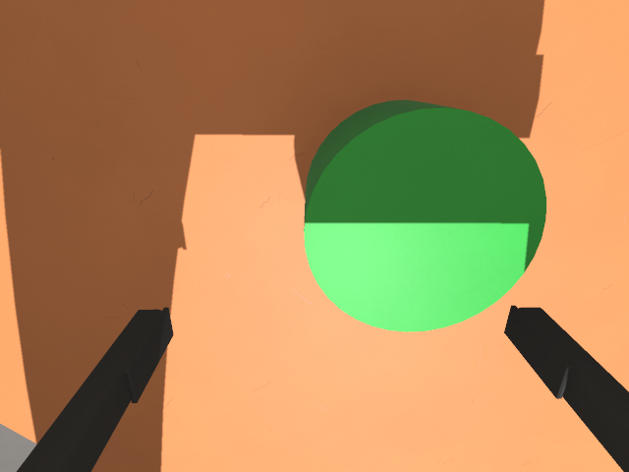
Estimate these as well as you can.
What distance is the point at (350, 369) from the camera at (cm)? Number only.
Answer:
15.9
How far does the cylinder at (421, 214) sit from the point at (565, 305) (cm)? Number only.
Answer:
10.0
What depth would a depth sensor at the camera report for the point at (326, 136) (cm)? Number only.
Answer:
11.9
I want to know how far the cylinder at (421, 214) is from the camera. I need it in cm. Number only.
Answer:
9.2
The point at (565, 305) — depth (cm)? Number only.
Answer:
14.7
In the actual world, the point at (24, 8) is how far from the point at (350, 369) (cm)? Number only.
Answer:
16.9
what is distance between the point at (347, 347) and the point at (87, 188)
I need it in cm. Number only.
Answer:
11.7
